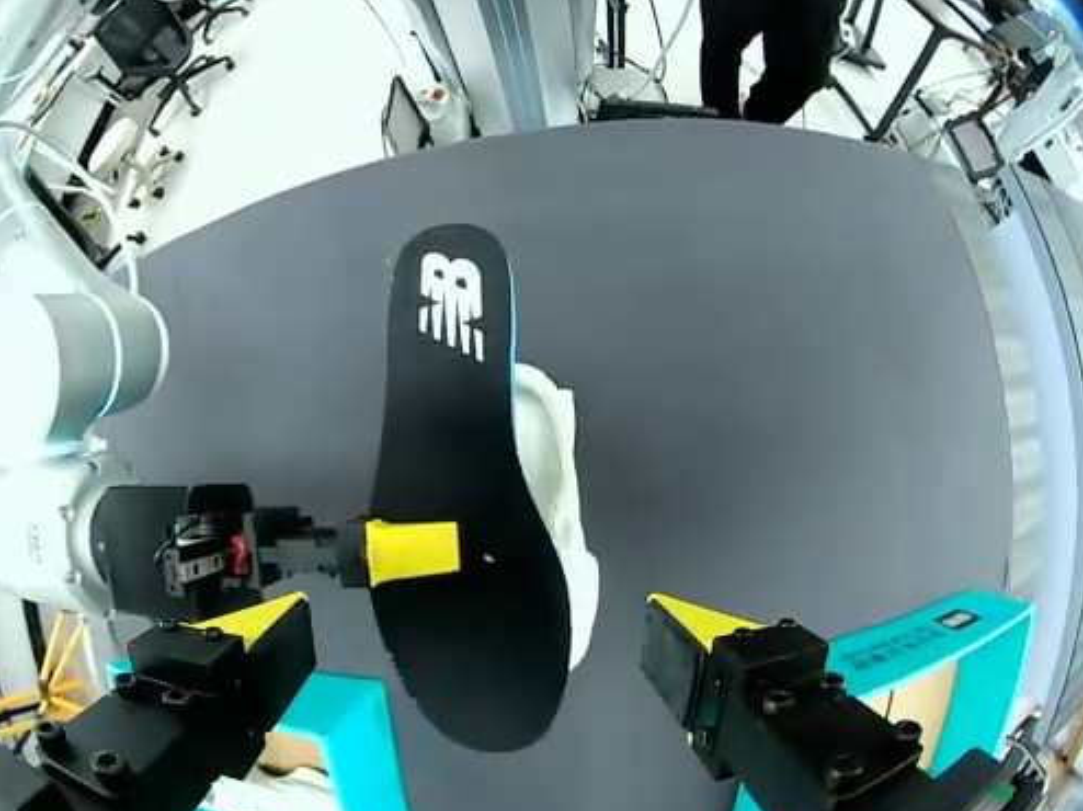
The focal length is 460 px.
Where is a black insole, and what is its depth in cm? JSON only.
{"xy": [474, 636], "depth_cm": 19.0}
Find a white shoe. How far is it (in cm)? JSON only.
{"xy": [542, 406], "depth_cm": 38.1}
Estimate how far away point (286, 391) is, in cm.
53.1
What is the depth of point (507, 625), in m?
0.19
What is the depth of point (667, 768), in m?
0.39
